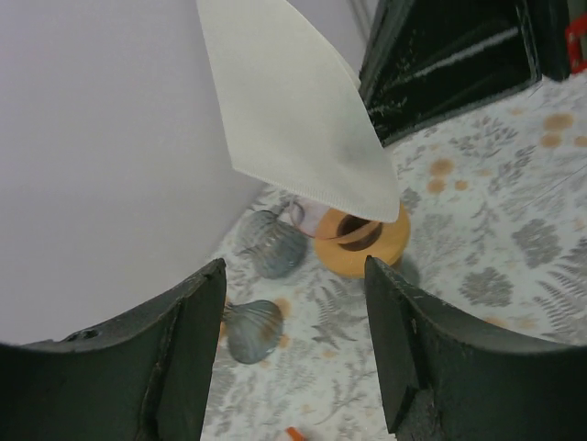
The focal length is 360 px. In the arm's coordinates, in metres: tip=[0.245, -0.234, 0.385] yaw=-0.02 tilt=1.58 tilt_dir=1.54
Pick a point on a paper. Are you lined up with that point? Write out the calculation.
Paper: pixel (300, 132)
Going straight down, the gripper lands at: (454, 432)
Error right in the picture ≈ 0.013 m (measured parallel to the ground, though from here the point appears left of the landing spot)
Error up in the picture ≈ 0.065 m
Picture right, in the arm's axes = (cos(yaw), sin(yaw)) = (cos(-0.02), sin(-0.02)) = (1.000, -0.020)
Picture up, in the arm's axes = (-sin(yaw), cos(yaw)) = (0.020, 1.000)
Move = error right × picture right + error up × picture up = 0.013 × (1.000, -0.020) + 0.065 × (0.020, 1.000) = (0.014, 0.065) m
Goal = tip + move = (0.245, -0.234) + (0.014, 0.065) = (0.259, -0.169) m
Length of the move = √(0.014² + 0.065²) = 0.066 m
Lined up (within 0.02 m)? 0.066 ≥ 0.02, so no
